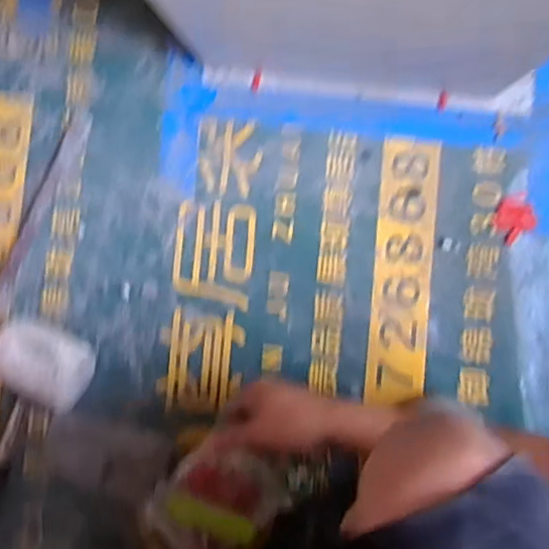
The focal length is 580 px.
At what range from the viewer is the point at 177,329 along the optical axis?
2.283ft

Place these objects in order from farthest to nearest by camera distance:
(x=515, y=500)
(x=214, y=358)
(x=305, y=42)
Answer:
(x=214, y=358), (x=305, y=42), (x=515, y=500)

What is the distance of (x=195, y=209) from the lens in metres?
0.678

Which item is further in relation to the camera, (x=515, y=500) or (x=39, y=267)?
(x=39, y=267)

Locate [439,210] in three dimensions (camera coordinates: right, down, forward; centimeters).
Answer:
(19.1, -7.8, 65.5)

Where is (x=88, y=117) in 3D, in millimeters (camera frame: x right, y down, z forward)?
(-225, -193, 678)

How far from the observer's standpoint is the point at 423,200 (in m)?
0.657

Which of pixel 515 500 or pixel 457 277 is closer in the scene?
pixel 515 500

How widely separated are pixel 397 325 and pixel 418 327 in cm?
2.4

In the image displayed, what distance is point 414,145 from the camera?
0.649 meters

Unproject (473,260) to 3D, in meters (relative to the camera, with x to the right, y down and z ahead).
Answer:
(0.228, -0.021, 0.655)

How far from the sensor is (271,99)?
656 mm

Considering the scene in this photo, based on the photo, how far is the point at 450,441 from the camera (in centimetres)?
31.6

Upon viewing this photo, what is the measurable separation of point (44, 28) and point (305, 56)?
32.3 centimetres

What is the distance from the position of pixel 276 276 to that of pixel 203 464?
22.0 centimetres

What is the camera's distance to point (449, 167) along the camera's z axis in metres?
0.644

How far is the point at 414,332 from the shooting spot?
2.206ft

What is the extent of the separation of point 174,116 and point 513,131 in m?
0.396

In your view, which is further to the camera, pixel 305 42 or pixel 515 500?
pixel 305 42

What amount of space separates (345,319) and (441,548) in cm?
41.3

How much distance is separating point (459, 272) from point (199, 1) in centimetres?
42.5

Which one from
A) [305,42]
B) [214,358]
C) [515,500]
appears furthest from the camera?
[214,358]

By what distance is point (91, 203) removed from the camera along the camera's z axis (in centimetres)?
68.9
